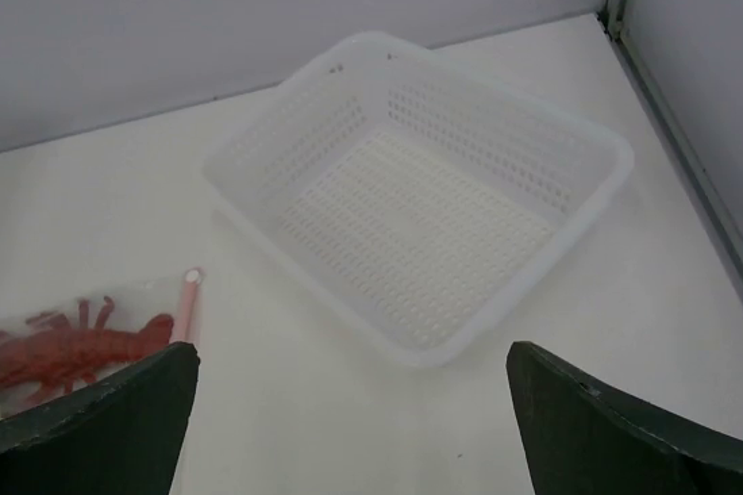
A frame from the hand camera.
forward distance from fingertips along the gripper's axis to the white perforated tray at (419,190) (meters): 0.362
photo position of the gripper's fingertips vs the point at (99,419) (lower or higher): higher
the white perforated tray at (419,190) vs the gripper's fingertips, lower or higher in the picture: higher
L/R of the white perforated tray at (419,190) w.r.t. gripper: right
